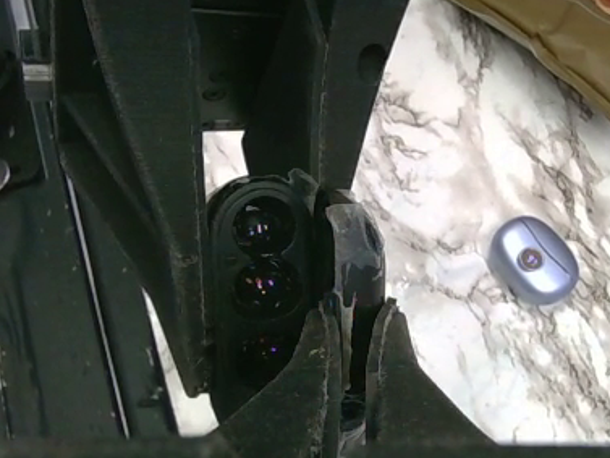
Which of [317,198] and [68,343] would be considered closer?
[317,198]

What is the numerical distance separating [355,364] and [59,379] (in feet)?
1.152

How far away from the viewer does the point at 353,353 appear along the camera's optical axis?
116 millimetres

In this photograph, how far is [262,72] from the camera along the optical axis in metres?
0.176

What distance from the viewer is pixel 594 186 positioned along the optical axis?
1.479 ft

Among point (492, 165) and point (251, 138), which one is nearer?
point (251, 138)

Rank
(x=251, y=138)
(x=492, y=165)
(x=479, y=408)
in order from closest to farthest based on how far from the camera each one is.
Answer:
(x=251, y=138)
(x=479, y=408)
(x=492, y=165)

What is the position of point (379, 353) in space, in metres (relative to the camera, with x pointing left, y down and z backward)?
(-0.014, 0.023, -0.114)

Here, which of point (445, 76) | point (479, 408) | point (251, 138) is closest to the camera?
point (251, 138)

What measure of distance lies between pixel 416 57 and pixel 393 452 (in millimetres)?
500

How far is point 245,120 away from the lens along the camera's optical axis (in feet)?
0.637

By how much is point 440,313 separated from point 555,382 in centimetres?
8.8

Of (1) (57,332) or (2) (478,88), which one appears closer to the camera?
(1) (57,332)

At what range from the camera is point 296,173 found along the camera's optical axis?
0.151 metres

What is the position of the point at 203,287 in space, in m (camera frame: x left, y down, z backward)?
(0.022, 0.013, -0.146)

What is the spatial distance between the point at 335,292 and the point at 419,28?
1.399ft

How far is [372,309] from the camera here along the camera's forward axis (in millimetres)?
138

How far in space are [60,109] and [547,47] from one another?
0.375 meters

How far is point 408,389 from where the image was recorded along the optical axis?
9.6cm

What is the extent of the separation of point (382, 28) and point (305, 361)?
0.077 metres

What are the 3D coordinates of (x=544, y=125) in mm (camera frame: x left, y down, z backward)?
(-185, -80, -474)

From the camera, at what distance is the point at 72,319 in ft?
1.410

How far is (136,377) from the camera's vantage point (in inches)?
16.33
